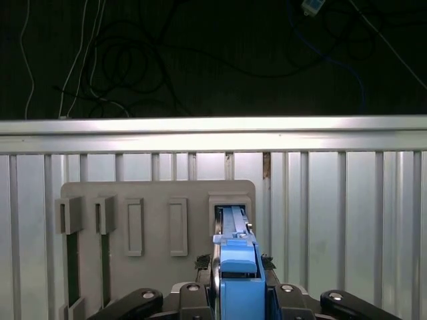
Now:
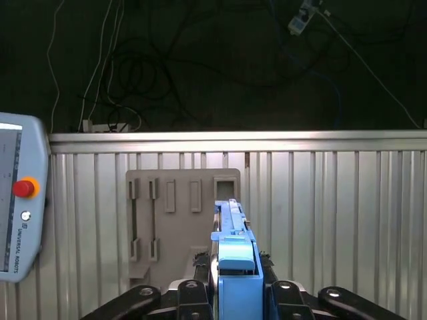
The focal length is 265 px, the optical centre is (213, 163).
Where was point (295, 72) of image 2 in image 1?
[309, 59]
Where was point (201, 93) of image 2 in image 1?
[199, 84]
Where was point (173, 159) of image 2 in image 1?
[140, 163]
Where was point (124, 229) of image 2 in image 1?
[60, 280]
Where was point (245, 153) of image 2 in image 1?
[263, 153]
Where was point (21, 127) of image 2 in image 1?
out of view
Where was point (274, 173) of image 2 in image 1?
[313, 189]
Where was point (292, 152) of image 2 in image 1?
[343, 152]
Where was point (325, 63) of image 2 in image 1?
[346, 49]
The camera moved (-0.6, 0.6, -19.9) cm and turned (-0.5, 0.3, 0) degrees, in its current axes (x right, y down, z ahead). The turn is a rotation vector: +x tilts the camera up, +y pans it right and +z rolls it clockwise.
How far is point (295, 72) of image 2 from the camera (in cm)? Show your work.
Same point in image 1: (309, 59)
Lens distortion: small
With the camera's turn undone = (309, 59) rotated by (0.5, -0.3, 0) degrees = (308, 57)
Shift in y = 57 − 72 = -15 px
Pixels from centre = 57 − 163 = -106 px
Depth = (focal length × move down − pixels from centre × move ahead) ÷ shift = (265 × 0.6 − (-106) × (-19.9)) ÷ (-15) = (159 − 2109.4) ÷ (-15) = -1950.4 ÷ (-15) = 130.0 cm
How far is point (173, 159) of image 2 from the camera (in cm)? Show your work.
Same point in image 1: (140, 163)
Lens distortion: small
With the camera's turn undone = (140, 163) rotated by (0.5, -0.3, 0) degrees = (139, 161)
Shift in x = 139 − 173 = -34 px
Pixels from centre = 139 − 213 = -74 px
Depth = (focal length × move right − pixels from centre × move ahead) ÷ shift = (265 × (-0.6) − (-74) × (-19.9)) ÷ (-34) = (-159 − 1472.6) ÷ (-34) = -1631.6 ÷ (-34) = 48.0 cm
